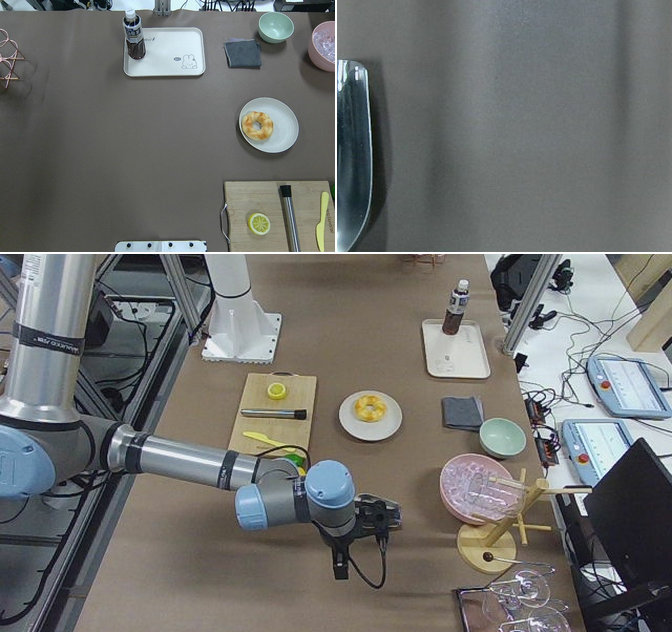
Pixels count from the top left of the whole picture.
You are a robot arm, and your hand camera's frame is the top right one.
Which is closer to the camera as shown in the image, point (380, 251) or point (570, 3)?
point (380, 251)

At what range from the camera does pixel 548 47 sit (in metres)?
0.295

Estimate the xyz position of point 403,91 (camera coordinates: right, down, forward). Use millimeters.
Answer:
(-68, -23, 292)

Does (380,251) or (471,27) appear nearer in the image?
(380,251)

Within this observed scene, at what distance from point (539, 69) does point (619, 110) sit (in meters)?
0.061

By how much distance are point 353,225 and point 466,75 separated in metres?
0.122

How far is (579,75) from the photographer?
292 mm

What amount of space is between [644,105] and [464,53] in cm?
12.9

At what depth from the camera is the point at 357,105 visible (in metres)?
0.277

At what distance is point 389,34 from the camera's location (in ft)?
0.979

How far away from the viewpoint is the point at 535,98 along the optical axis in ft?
0.950

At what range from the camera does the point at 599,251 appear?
27.3 cm

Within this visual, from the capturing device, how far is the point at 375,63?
296mm

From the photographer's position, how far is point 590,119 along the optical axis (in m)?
0.287

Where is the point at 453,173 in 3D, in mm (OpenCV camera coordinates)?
(-34, 32, 283)

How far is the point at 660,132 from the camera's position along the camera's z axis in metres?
0.284

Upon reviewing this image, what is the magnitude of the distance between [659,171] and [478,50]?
0.491 feet

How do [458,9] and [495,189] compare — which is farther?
[458,9]

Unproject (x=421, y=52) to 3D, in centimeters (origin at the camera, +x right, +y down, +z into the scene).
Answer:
(-5.6, -5.0, 29.6)

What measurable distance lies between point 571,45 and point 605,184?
9.9cm

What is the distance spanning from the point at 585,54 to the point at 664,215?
12.3cm
